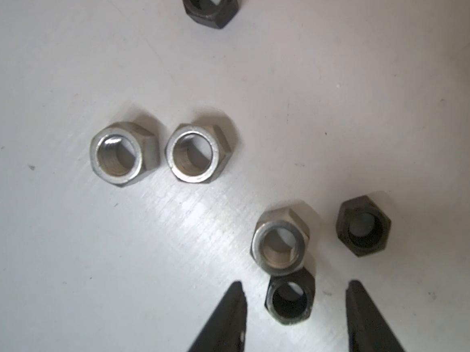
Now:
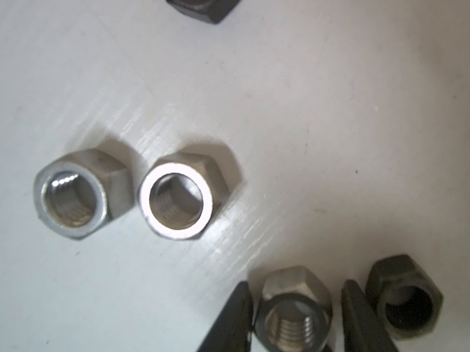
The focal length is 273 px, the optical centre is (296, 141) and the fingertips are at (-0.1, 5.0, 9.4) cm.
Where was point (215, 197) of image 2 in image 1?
[221, 151]
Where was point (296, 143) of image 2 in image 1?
[280, 113]
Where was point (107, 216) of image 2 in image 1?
[142, 167]
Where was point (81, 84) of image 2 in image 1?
[122, 75]
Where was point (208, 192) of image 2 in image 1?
[216, 147]
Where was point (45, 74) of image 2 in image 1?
[96, 69]
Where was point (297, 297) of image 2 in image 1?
[283, 226]
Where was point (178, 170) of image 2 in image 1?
[194, 131]
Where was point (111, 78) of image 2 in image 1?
[144, 70]
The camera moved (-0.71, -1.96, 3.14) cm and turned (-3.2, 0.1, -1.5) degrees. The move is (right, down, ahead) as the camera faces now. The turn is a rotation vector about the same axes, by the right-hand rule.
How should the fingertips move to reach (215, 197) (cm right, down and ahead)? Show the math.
In image 1: (221, 151)
Lens distortion: small
With the camera's turn undone = (221, 151) rotated by (3.2, -0.1, 1.5) degrees = (220, 134)
Parallax in y = 134 − 197 = -63 px
Pixels from centre = 134 − 141 = -7 px
Depth = (focal length × move down − pixels from centre × move ahead) / parallax = (273 × (-1.96) − (-7) × 3.14) / (-63) = (-535.08 − (-21.98)) / (-63) = -513.1 / (-63) = 8.1 cm
Right of the camera = (x − centre x) × depth / focal length = (215 − 296) × 8.1 / 273 = -2.4 cm
Down from the camera = (y − centre y) × depth / focal length = (197 − 141) × 8.1 / 273 = 1.7 cm
From the fingertips = (right, down, depth) − fingertips = (-2.4, 1.7, 8.1) − (-0.1, 5.0, 9.4) = (-2.3, -3.3, -1.3) cm
Between the fingers? no
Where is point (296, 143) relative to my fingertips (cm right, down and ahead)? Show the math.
In image 1: (280, 113)
Lens distortion: small
With the camera's turn undone = (280, 113) rotated by (3.2, -0.1, 1.5) degrees = (280, 97)
Parallax in y = 97 − 143 = -46 px
Pixels from centre = 97 − 141 = -44 px
Depth = (focal length × move down − pixels from centre × move ahead) / parallax = (273 × (-1.96) − (-44) × 3.14) / (-46) = (-535.08 − (-138.16)) / (-46) = -396.92 / (-46) = 8.6 cm
Right of the camera = (x − centre x) × depth / focal length = (296 − 296) × 8.6 / 273 = 0.0 cm
Down from the camera = (y − centre y) × depth / focal length = (143 − 141) × 8.6 / 273 = 0.1 cm
From the fingertips = (right, down, depth) − fingertips = (0.0, 0.1, 8.6) − (-0.1, 5.0, 9.4) = (0.1, -4.9, -0.8) cm
Between the fingers? no
